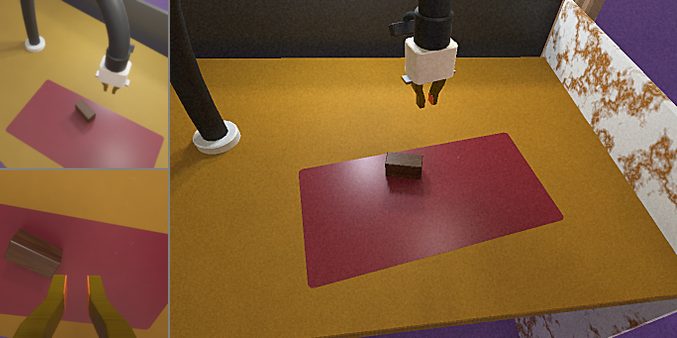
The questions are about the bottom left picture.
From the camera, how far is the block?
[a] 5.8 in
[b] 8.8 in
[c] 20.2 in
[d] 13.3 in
b
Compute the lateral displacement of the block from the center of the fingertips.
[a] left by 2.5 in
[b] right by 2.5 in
a
